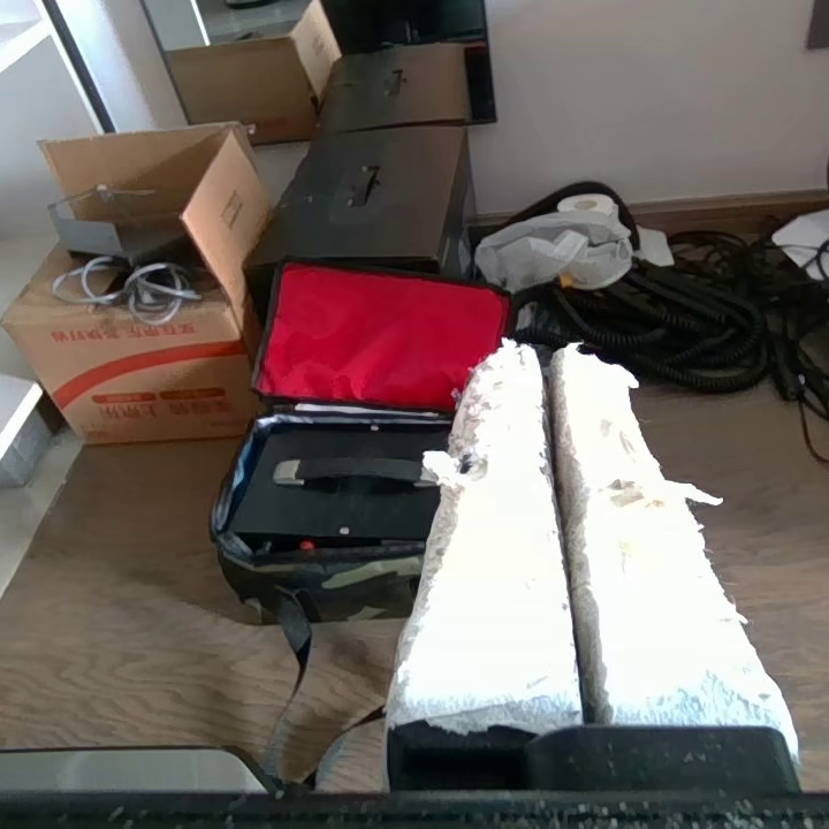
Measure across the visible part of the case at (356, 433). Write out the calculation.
Actual size ≈ 41.3 cm
Edge pixels: (308, 614), (399, 272)
Apparent size = √((399 − 308)² + (614 − 272)²) = 354 px
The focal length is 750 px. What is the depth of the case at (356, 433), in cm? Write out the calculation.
Depth = focal length × actual size / apparent size = 750 × 41.3 / 354 = 87.5 cm
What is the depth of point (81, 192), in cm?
107.8
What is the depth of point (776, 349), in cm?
106.4
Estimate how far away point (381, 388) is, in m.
0.878
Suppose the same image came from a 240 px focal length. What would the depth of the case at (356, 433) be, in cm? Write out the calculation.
Depth = focal length × actual size / apparent size = 240 × 41.3 / 354 = 28.0 cm
